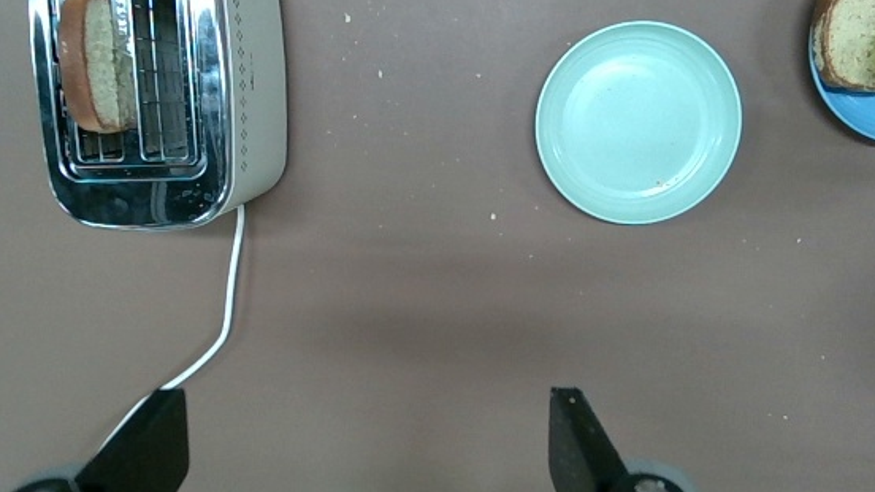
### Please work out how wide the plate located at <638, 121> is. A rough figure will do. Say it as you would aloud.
Eight inches.

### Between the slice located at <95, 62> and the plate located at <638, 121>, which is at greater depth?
The plate.

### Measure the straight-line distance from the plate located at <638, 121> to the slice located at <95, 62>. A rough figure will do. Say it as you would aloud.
Nineteen inches.

